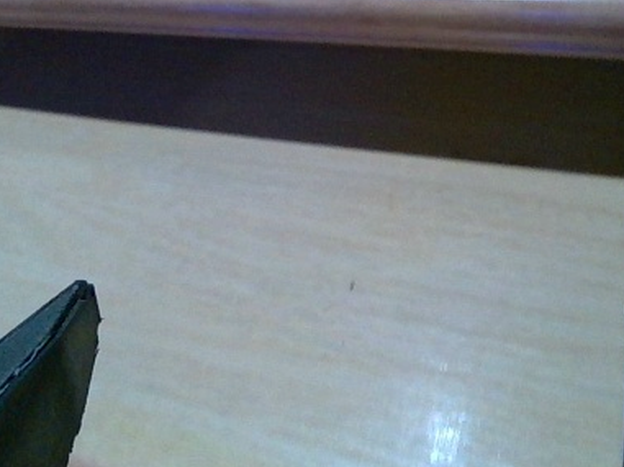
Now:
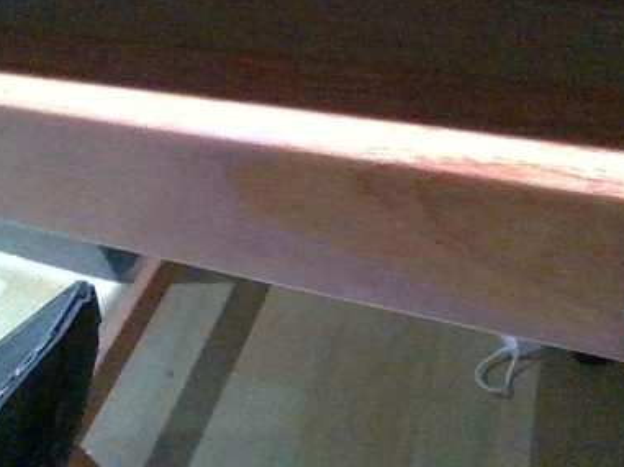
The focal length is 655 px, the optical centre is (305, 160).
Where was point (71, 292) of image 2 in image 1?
on the gripper
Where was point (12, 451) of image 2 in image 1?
on the gripper
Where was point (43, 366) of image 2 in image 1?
on the gripper
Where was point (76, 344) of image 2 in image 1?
on the gripper
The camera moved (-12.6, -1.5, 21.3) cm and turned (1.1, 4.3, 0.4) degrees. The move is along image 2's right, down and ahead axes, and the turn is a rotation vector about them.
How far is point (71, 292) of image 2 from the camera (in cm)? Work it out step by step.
Same point in image 1: it moves with the camera, so can't triangulate
Depth ≈ 9.4 cm
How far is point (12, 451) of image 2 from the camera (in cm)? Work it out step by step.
Same point in image 1: it moves with the camera, so can't triangulate
Depth ≈ 7.5 cm
